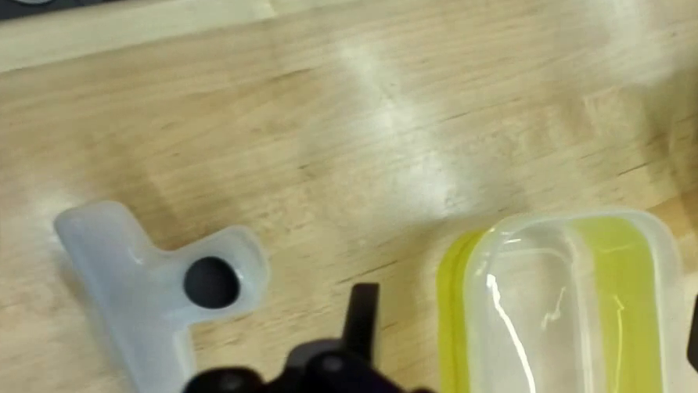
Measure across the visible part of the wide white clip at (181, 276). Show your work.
Physical span ≈ 7.0 cm
Endpoints: (97, 315), (257, 242)
Span in the image = √((257 - 97)² + (315 - 242)²) = 176 px
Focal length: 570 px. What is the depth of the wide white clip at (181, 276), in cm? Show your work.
Distance from the camera = focal length × physical span / span in the image = 570 × 7.0 / 176 = 22.7 cm
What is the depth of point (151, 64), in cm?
25.3
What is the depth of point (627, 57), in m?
0.35
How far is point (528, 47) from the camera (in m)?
0.33
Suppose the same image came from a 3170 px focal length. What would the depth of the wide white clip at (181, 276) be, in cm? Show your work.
Distance from the camera = focal length × physical span / span in the image = 3170 × 7.0 / 176 = 126.1 cm
